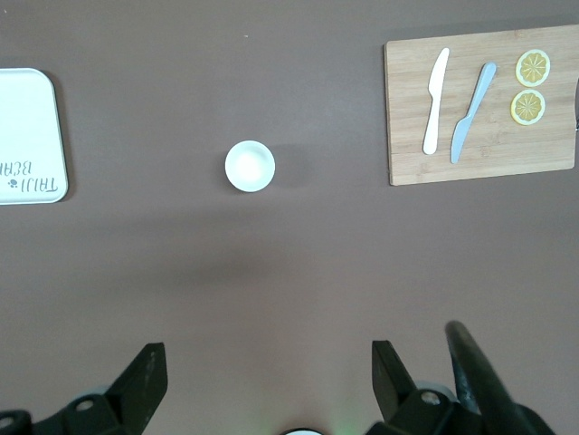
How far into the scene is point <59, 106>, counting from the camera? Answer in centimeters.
58.4 centimeters
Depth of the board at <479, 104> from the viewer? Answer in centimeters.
59.8 centimeters
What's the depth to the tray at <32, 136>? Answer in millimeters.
587 millimeters
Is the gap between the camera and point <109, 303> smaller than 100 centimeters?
yep
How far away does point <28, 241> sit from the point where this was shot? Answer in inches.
24.5 inches
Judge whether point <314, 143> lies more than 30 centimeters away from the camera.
yep
